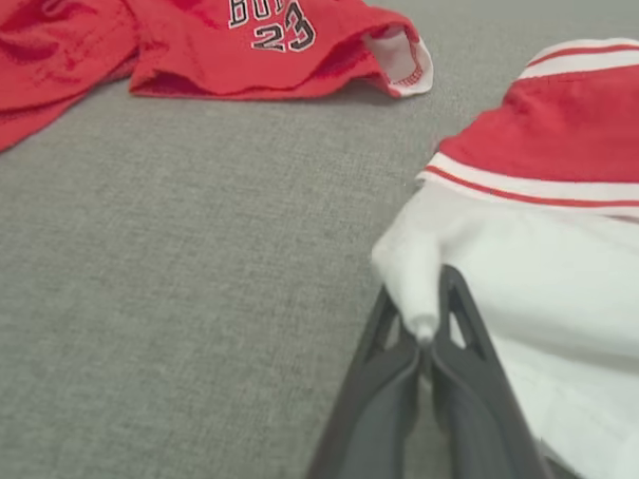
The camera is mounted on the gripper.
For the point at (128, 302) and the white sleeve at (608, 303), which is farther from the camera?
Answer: point at (128, 302)
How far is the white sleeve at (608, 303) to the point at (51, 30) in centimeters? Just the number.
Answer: 26.1
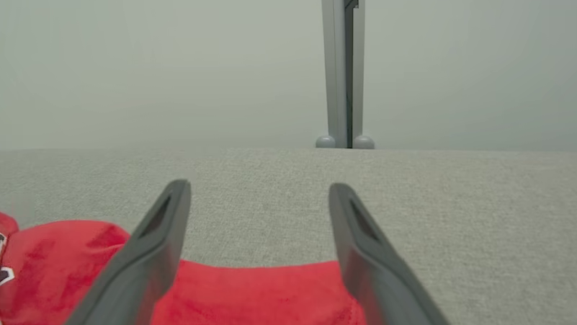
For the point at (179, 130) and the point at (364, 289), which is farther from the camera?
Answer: point at (179, 130)
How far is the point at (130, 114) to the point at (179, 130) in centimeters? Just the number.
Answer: 11.9
